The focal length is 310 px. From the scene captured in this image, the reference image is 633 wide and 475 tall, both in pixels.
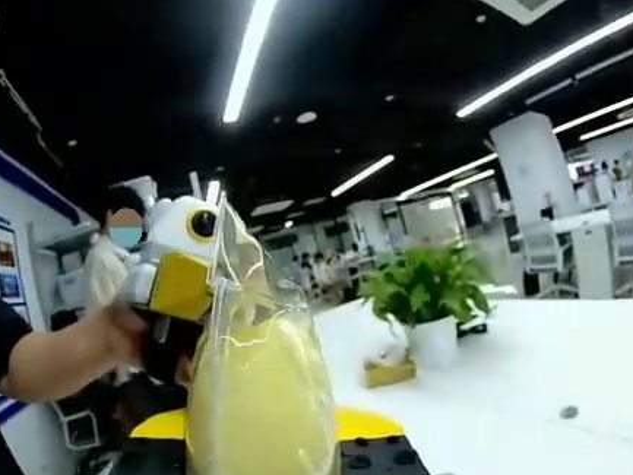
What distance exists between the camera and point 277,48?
2297 mm

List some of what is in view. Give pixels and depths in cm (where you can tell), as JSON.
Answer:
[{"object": "potted plant", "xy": [429, 303], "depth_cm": 70.6}, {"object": "clear plastic bag", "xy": [253, 426]}]

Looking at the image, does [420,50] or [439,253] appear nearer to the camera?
[439,253]

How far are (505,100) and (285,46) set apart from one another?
12.430ft

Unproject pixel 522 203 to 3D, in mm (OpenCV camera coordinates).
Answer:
(3638, -694, 4544)

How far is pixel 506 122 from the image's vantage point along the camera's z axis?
4.53 metres

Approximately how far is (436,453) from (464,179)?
5664mm

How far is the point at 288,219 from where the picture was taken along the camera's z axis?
556.0 cm

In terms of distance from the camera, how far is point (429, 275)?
712 millimetres

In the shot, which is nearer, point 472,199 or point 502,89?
point 502,89

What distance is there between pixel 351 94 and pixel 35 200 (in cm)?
343.1

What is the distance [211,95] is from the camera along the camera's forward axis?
8.400 ft

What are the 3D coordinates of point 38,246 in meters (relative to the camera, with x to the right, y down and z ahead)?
(-2.183, -0.008, 1.731)

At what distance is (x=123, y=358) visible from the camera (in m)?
0.20

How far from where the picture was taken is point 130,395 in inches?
38.14

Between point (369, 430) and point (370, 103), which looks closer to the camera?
point (369, 430)

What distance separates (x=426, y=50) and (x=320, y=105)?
54.69 inches

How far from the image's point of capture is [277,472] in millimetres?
58
